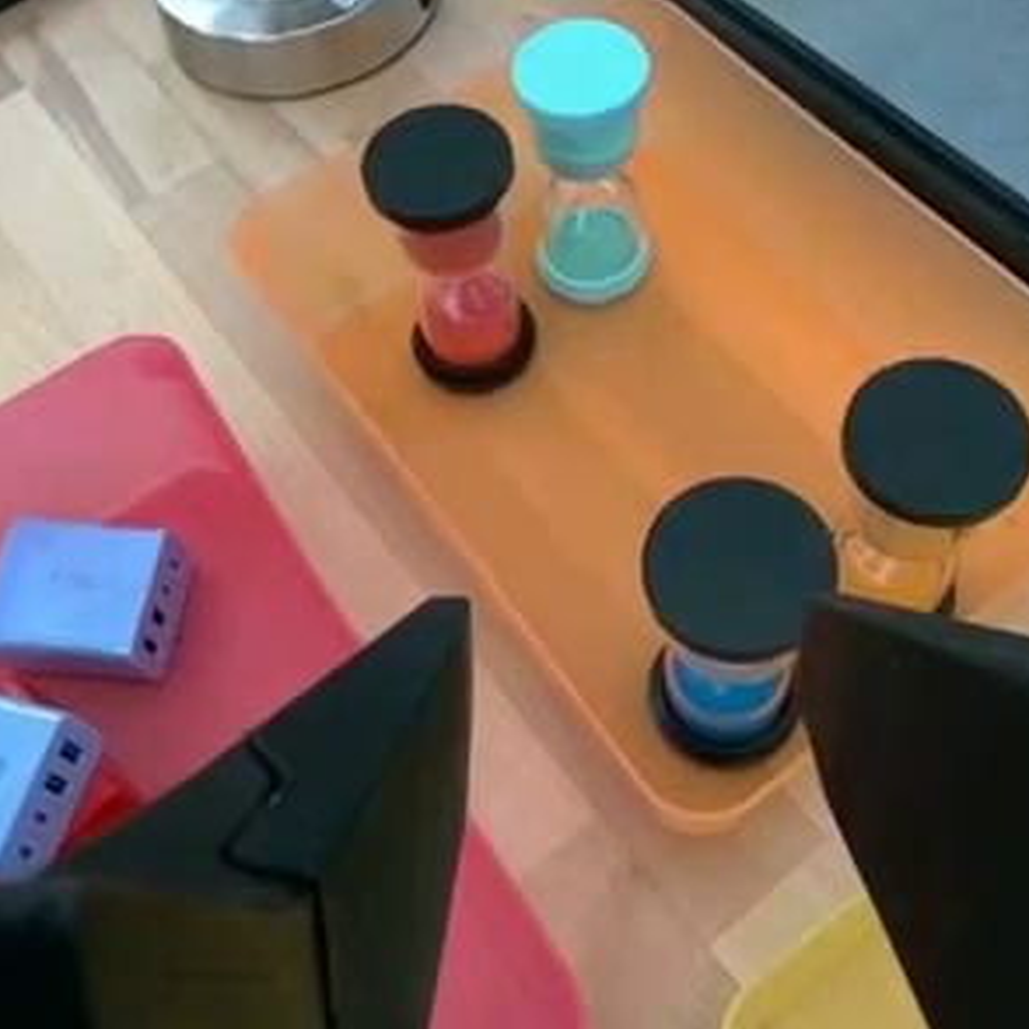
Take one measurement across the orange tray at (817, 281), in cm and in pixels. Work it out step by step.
True span ≈ 21.9 cm
Edges: (453, 545), (902, 193)
Apparent span = √((902 − 453)² + (545 − 193)²) = 571 px
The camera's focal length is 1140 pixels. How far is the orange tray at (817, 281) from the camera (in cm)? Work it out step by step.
Distance = focal length × true span / apparent span = 1140 × 21.9 / 571 = 43.7 cm
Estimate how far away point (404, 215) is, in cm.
33.9
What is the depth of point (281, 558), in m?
0.394
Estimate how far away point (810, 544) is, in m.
0.273
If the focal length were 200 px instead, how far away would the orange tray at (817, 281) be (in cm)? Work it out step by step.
Distance = focal length × true span / apparent span = 200 × 21.9 / 571 = 7.7 cm
